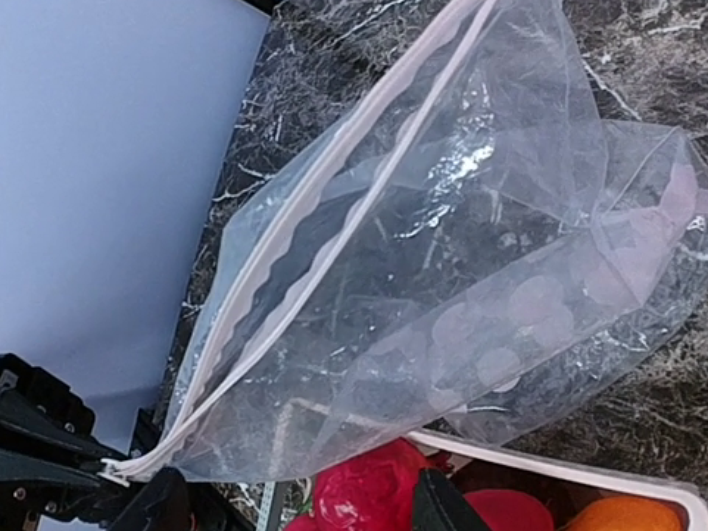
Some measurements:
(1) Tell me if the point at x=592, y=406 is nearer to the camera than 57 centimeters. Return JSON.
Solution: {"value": true}
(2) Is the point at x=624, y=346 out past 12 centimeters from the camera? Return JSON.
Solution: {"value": true}
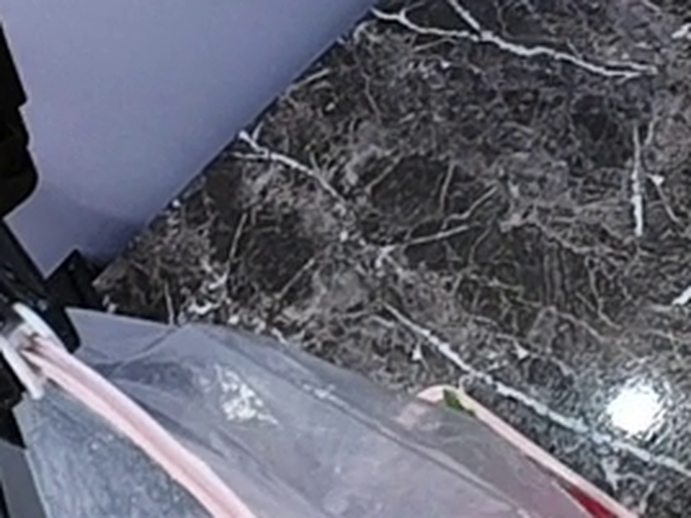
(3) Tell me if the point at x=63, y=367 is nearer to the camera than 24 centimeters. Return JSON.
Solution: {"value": true}
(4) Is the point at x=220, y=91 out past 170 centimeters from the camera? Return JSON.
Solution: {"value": false}
